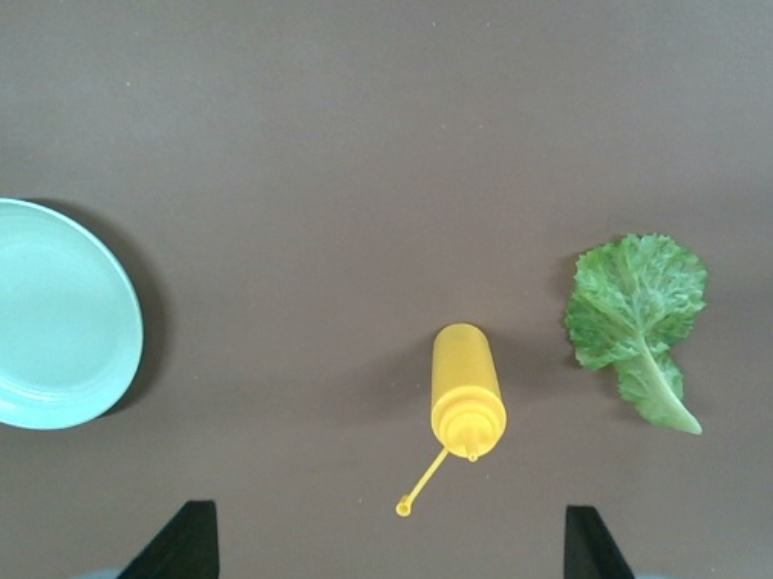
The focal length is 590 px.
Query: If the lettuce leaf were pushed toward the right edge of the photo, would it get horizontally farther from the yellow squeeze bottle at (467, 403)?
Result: Yes.
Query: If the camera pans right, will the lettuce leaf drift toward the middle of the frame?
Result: Yes.
